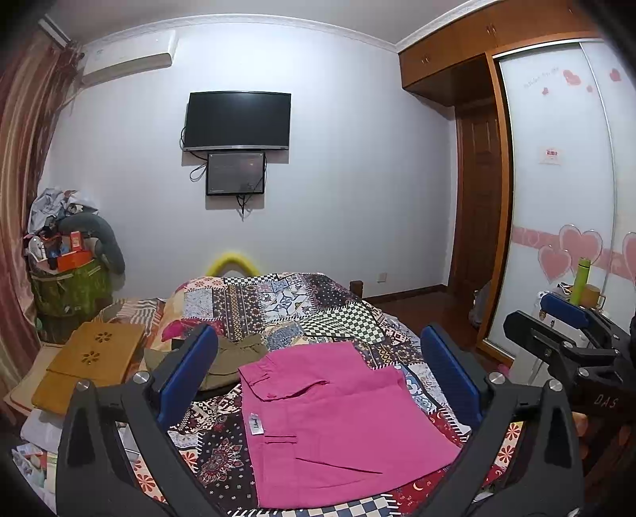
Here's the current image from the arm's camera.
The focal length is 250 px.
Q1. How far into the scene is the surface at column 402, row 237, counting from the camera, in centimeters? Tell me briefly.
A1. From the viewpoint of this photo, the surface at column 402, row 237 is 215.1 cm away.

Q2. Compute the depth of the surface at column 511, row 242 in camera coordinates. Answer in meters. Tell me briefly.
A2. Along the camera's viewing axis, the surface at column 511, row 242 is 1.117 m out.

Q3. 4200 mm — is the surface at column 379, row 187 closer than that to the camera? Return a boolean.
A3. true

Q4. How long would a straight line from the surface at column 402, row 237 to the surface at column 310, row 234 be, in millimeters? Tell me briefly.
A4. The surface at column 402, row 237 and the surface at column 310, row 234 are 883 mm apart.

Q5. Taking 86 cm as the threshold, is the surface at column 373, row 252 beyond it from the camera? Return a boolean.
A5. true

